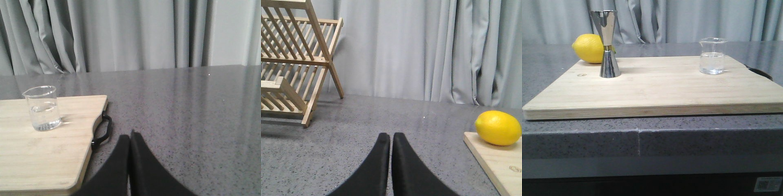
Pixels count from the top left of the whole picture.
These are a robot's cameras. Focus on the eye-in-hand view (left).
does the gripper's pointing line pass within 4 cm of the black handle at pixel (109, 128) no
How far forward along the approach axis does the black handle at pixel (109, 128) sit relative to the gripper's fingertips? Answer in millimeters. around 192 mm
